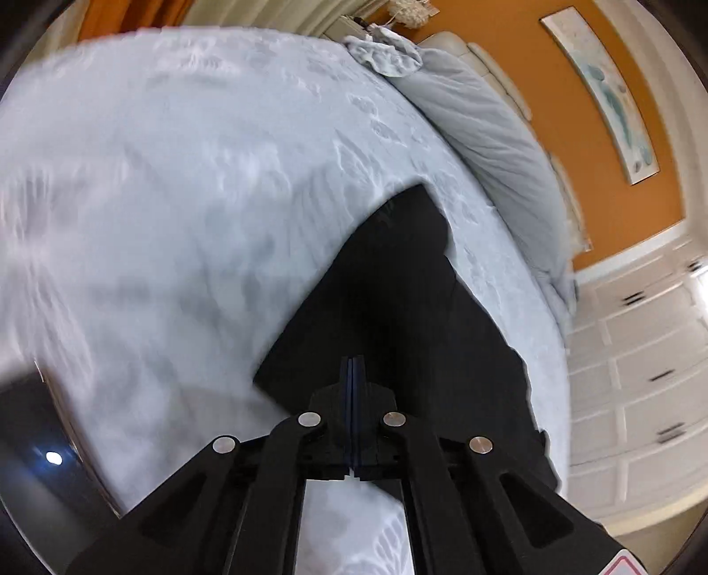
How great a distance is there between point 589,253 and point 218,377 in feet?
8.975

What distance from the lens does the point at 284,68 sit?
0.276 metres

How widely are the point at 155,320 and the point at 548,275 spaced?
131.4 cm

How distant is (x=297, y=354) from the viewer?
0.164m

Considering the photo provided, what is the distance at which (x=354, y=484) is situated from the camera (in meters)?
0.160

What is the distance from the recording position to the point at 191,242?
5.53 inches

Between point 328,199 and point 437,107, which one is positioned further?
point 437,107

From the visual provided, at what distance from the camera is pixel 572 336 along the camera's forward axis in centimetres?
173.1

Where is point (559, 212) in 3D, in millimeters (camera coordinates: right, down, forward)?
(774, -326, 792)

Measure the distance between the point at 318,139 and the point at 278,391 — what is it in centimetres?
25.4

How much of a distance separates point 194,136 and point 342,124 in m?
0.215

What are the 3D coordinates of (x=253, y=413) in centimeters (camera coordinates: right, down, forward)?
(-5.6, 6.3, 13.6)

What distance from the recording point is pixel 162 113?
14.0 centimetres

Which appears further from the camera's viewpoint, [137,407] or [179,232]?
[179,232]

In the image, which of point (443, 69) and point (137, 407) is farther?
point (443, 69)

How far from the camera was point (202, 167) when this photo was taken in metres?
0.157

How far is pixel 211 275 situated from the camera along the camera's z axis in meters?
0.144

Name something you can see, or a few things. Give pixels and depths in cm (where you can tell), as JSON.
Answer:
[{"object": "crumpled cloth", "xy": [390, 53]}, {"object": "pale blue bed cover", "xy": [177, 199], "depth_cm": 14.0}, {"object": "grey pillow", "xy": [496, 146], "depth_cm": 68.5}]
